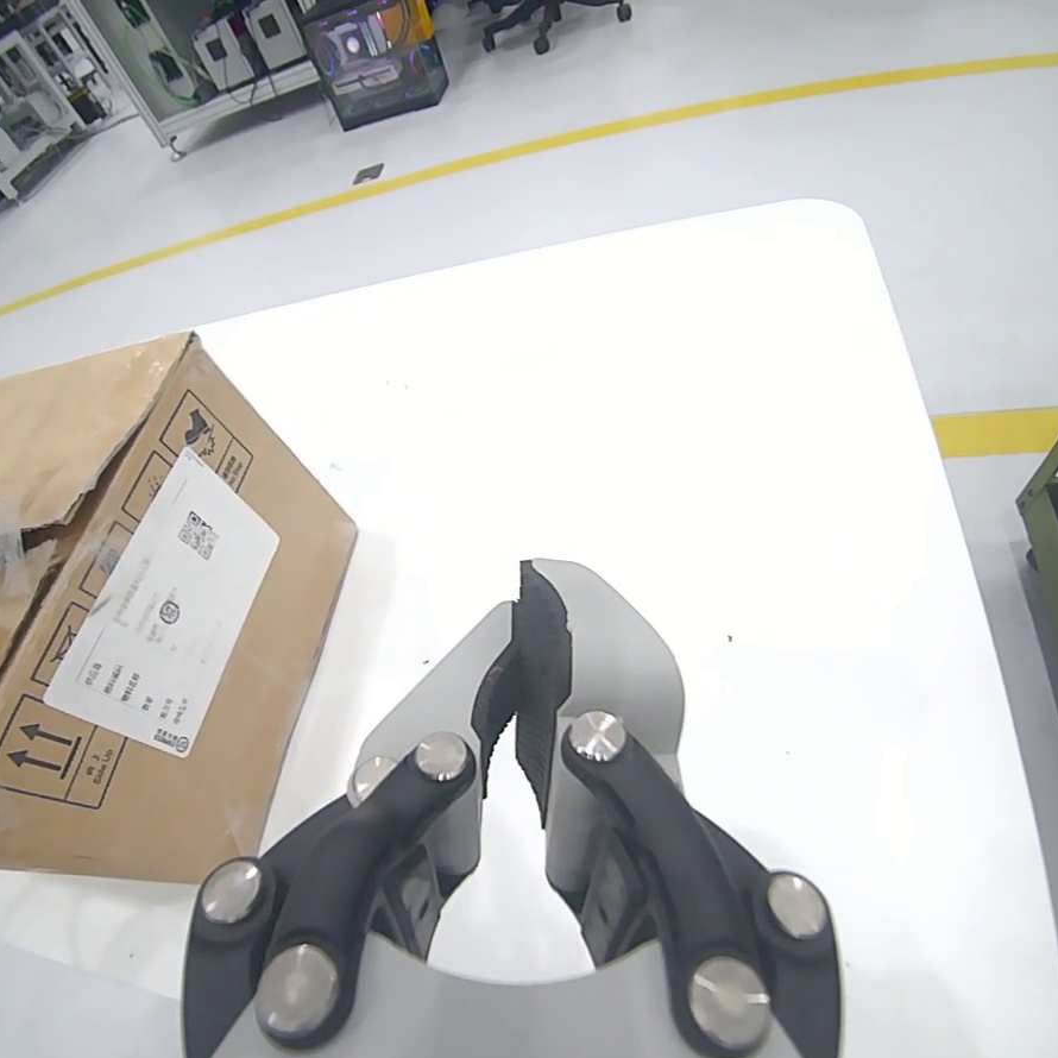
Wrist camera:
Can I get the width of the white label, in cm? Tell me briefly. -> 6.8 centimetres or so.
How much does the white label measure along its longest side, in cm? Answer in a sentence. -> It's 12.9 centimetres long.
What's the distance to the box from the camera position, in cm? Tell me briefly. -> Looks like 27.5 centimetres.
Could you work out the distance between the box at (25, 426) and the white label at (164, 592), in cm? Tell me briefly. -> Somewhere around 12.1 centimetres.
